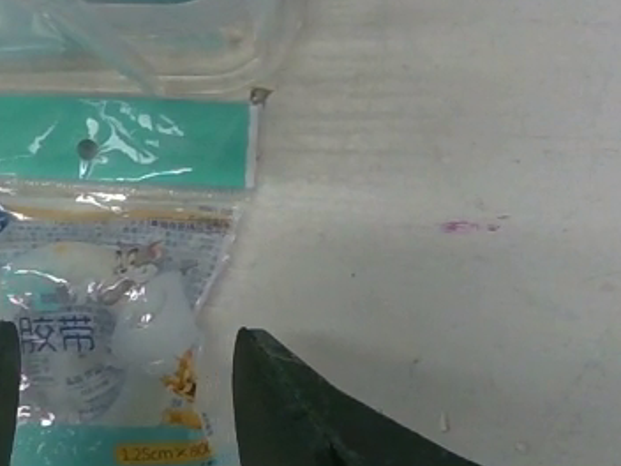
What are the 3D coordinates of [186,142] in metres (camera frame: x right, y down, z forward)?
(-0.029, -0.021, 0.176)

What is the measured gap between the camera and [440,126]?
18.4 centimetres

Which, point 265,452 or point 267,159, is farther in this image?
point 267,159

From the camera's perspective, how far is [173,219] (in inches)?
6.94

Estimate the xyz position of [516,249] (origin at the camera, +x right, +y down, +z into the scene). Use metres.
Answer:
(0.044, 0.004, 0.185)

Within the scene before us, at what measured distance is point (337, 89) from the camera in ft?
0.600

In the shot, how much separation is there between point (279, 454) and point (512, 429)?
0.096 metres

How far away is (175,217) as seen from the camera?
0.579ft

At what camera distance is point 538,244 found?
18.5cm

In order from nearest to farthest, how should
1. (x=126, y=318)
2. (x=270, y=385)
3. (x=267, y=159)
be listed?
1. (x=270, y=385)
2. (x=126, y=318)
3. (x=267, y=159)

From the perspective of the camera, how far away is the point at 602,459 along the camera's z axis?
0.610ft

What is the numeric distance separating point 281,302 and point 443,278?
1.45 inches

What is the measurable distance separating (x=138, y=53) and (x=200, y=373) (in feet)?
0.240

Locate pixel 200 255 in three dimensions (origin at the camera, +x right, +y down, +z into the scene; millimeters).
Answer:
(-26, 5, 177)

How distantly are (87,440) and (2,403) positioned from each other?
0.046 metres

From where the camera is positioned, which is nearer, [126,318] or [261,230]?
[126,318]

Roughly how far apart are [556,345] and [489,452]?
28mm

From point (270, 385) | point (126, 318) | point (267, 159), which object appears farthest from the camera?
point (267, 159)

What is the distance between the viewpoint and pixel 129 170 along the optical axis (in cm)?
17.5

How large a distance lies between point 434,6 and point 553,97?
0.033m

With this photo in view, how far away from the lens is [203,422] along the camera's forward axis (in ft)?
0.538

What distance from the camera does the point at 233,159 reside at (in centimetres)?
17.7
